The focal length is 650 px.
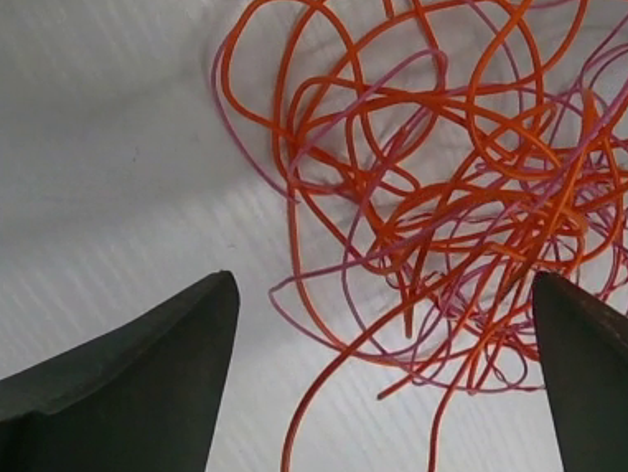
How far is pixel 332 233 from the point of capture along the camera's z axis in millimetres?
206

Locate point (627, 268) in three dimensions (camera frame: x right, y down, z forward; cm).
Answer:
(12.4, 1.3, 24.7)

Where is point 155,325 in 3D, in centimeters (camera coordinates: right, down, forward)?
(-2.7, 1.5, 11.2)

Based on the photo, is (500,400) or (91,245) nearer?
(91,245)

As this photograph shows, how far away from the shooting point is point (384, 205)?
207 millimetres

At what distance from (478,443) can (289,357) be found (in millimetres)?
99

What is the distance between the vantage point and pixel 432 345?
23.6cm

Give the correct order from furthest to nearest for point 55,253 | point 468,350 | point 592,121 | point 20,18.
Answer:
point 468,350
point 592,121
point 55,253
point 20,18

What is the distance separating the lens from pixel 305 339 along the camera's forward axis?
220mm

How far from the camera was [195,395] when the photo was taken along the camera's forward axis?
0.124 m

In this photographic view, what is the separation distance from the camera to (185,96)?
0.177m

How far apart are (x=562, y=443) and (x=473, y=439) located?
5.80 inches

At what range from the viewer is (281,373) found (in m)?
0.223

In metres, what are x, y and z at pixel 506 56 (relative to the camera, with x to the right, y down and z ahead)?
(0.059, -0.056, 0.196)

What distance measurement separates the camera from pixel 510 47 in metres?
0.195

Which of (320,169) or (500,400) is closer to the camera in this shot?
(320,169)

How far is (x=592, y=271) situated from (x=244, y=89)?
6.01 inches

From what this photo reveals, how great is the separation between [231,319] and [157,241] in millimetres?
53

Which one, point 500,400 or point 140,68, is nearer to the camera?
point 140,68

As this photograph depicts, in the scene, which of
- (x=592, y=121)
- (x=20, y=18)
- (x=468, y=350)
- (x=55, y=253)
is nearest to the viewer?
(x=20, y=18)

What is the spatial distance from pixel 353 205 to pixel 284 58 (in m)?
0.051

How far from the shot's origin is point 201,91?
6.99 inches

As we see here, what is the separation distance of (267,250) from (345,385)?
2.49 inches
